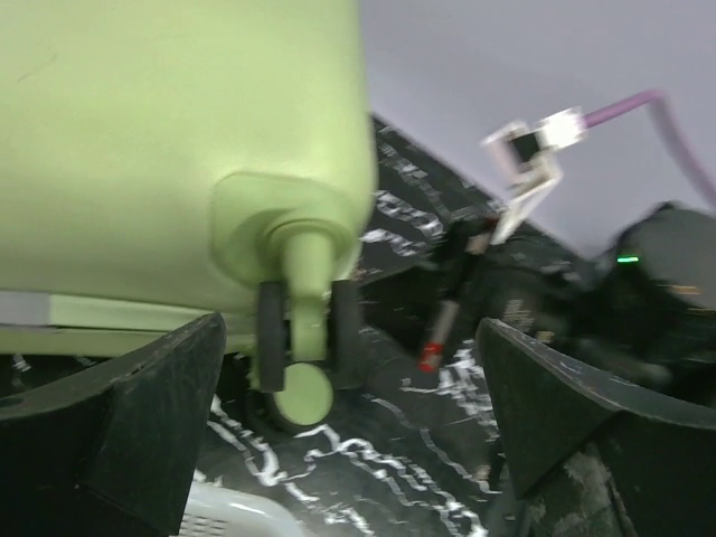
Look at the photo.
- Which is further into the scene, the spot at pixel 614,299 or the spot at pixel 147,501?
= spot at pixel 614,299
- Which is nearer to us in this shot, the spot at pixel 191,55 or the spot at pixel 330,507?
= spot at pixel 191,55
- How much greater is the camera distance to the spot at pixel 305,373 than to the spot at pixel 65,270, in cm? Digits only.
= 12.1
